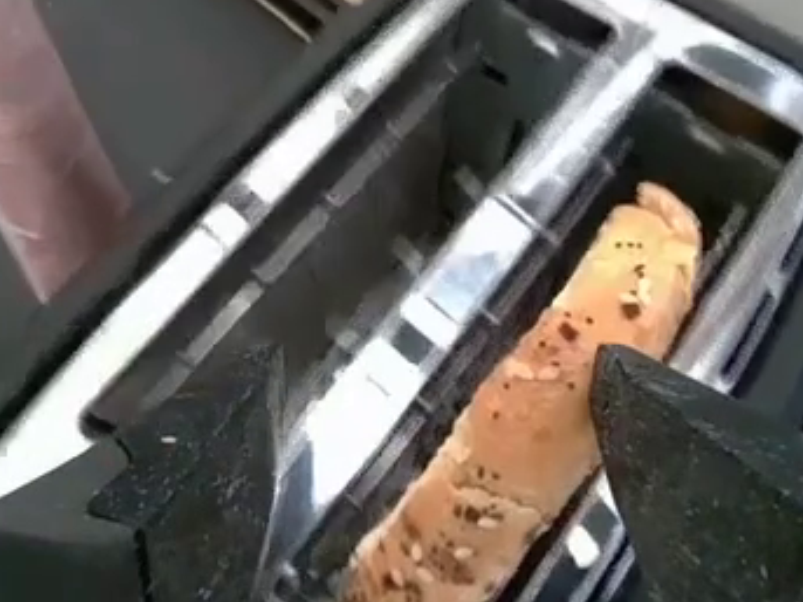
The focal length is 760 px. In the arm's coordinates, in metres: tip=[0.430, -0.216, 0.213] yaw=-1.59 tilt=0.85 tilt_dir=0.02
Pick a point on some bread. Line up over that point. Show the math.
Bread: at (438, 556)
Where the gripper would land: (441, 427)
Error right in the picture ≈ -0.002 m
Error up in the picture ≈ -0.024 m
Picture right, in the arm's axes = (cos(yaw), sin(yaw)) = (cos(-1.59), sin(-1.59)) = (-0.019, -1.000)
Picture up, in the arm's axes = (-sin(yaw), cos(yaw)) = (1.000, -0.019)
Move = error right × picture right + error up × picture up = -0.002 × (-0.019, -1.000) + (-0.024) × (1.000, -0.019) = (-0.024, 0.002) m
Goal = tip + move = (0.430, -0.216) + (-0.024, 0.002) = (0.406, -0.214) m
Distance to move = √((-0.024)² + 0.002²) = 0.024 m
Lined up to begin with (within 0.02 m)? 0.024 ≥ 0.02, so no
